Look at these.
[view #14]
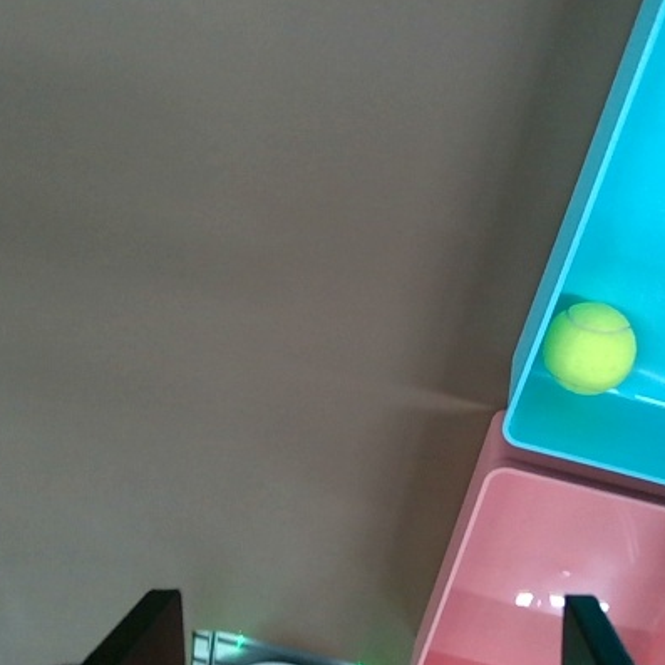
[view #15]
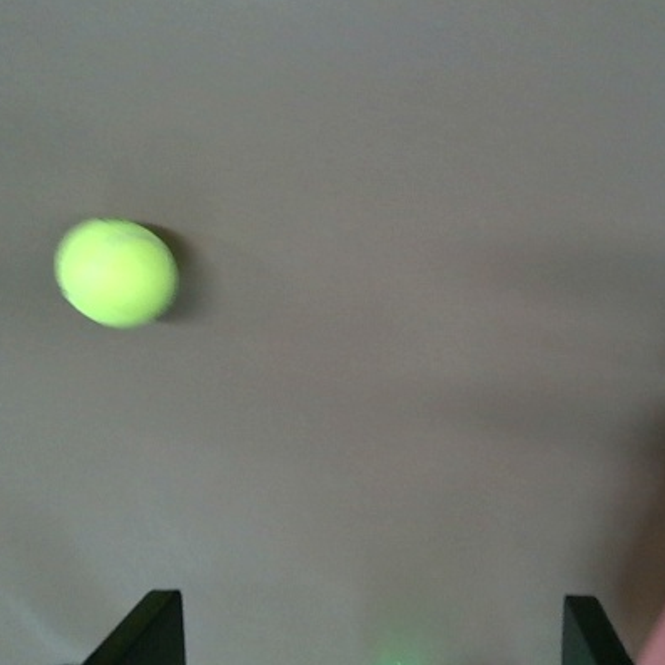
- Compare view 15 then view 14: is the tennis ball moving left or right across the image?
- Right.
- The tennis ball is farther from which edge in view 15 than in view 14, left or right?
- Right.
